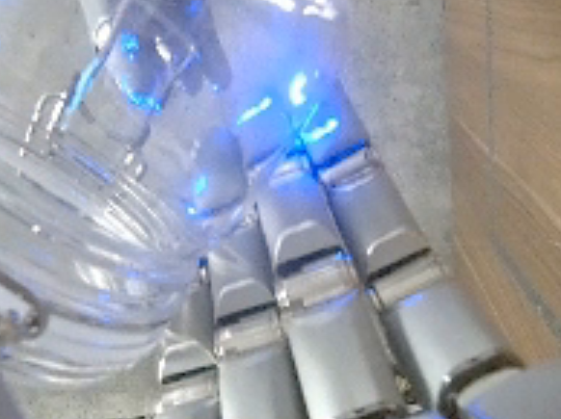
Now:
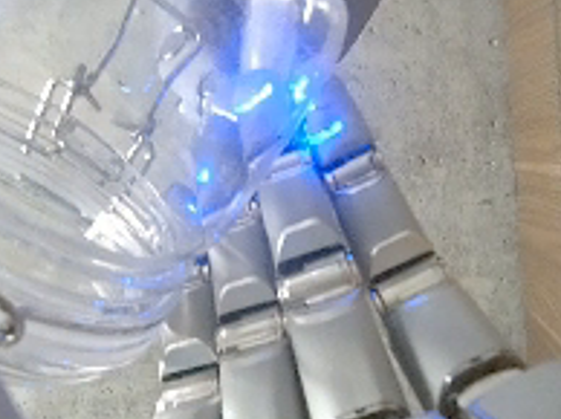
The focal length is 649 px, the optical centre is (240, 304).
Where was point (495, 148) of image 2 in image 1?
out of view
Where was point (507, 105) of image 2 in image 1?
out of view
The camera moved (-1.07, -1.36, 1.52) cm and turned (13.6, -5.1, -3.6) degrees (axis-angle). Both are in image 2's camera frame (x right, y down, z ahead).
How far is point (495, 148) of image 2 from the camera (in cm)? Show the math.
Same point in image 1: out of view, so can't triangulate
Depth ≈ 85.2 cm
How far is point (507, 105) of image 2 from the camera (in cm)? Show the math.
Same point in image 1: out of view, so can't triangulate
Depth ≈ 83.9 cm
